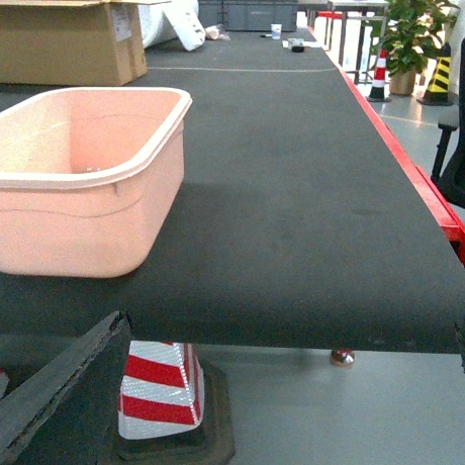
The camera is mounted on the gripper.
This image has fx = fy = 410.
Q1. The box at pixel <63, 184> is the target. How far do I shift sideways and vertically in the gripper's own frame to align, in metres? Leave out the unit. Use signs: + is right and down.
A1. -0.190, 0.079

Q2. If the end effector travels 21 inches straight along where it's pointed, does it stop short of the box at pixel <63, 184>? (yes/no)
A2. No.

